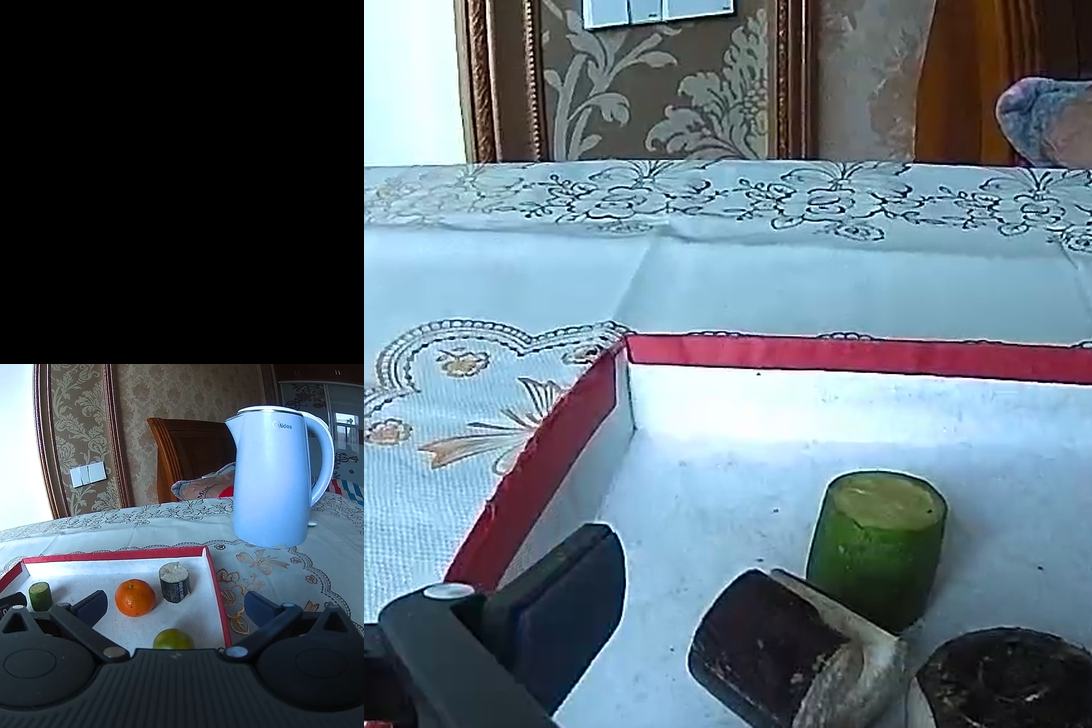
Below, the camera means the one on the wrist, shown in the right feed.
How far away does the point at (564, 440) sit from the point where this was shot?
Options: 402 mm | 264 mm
264 mm

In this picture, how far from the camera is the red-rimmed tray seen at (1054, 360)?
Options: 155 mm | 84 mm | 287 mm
287 mm

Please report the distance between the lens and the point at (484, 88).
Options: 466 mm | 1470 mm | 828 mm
828 mm

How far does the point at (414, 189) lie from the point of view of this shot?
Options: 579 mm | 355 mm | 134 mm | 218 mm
579 mm

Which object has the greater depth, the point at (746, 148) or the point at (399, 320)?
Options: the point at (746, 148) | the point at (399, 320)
the point at (746, 148)

